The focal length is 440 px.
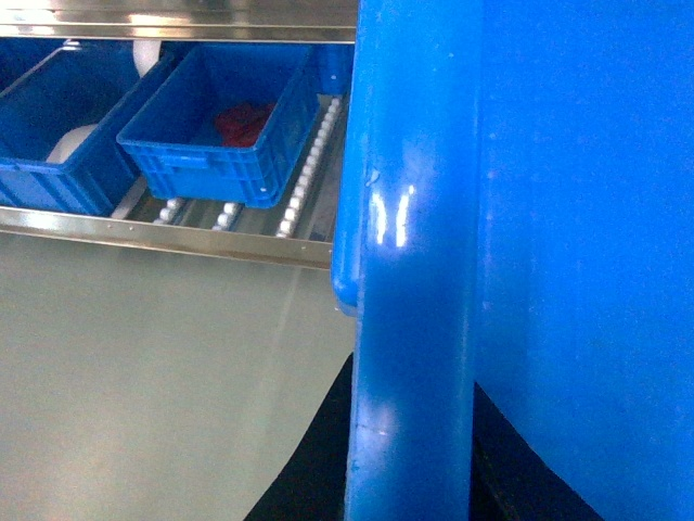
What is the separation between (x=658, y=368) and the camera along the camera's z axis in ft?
0.663

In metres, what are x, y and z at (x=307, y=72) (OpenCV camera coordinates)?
(-0.116, -0.472, 1.038)

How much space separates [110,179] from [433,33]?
105.9 centimetres

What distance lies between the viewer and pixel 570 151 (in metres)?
0.224

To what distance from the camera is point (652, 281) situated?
0.209 metres

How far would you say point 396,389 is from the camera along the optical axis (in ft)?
0.216

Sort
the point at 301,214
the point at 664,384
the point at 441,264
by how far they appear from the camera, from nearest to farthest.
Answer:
the point at 441,264
the point at 664,384
the point at 301,214

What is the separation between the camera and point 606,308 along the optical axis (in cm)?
20.9

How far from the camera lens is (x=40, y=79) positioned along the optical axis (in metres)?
1.080

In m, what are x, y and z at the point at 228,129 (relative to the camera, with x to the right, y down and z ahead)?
(-0.317, -0.351, 1.085)

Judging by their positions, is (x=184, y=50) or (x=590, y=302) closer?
(x=590, y=302)

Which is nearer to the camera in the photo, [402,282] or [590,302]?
[402,282]

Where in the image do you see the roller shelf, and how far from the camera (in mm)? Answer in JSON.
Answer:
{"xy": [309, 179], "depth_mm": 1002}

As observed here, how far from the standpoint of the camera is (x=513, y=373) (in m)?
0.194

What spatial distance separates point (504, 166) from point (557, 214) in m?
0.035

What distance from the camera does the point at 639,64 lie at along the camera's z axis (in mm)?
226

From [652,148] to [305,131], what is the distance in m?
0.932

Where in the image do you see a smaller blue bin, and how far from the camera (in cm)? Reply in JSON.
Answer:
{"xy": [216, 125], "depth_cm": 111.7}

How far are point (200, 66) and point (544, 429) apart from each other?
1.164m
